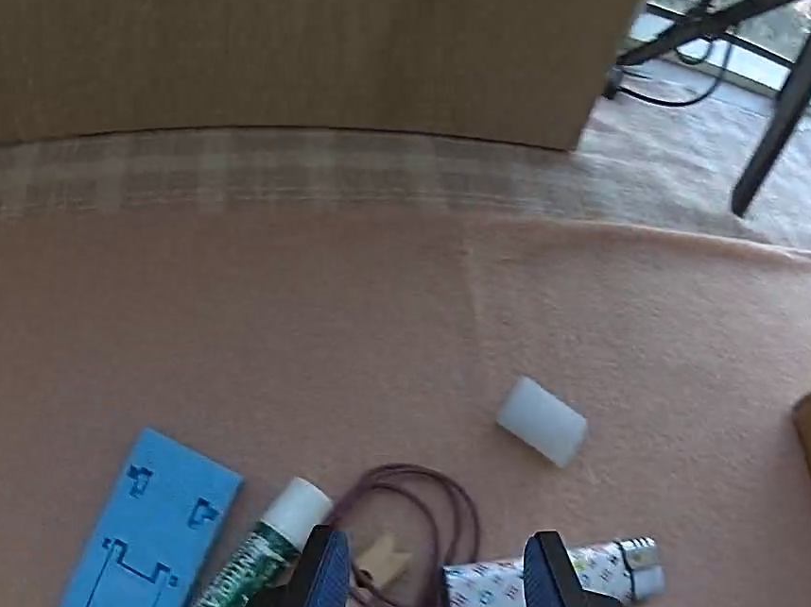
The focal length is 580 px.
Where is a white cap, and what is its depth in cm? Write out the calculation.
Location: (301, 506)
Endpoints: (279, 535), (315, 486)
Size in pixels = √((315 − 279)² + (535 − 486)²) = 61 px
True size ≈ 1.8 cm
Distance = focal length × true size ÷ size in pixels = 580 × 1.8 ÷ 61 = 17.1 cm
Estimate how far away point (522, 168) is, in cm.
27.2
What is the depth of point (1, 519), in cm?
15.3
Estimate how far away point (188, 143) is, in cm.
23.1
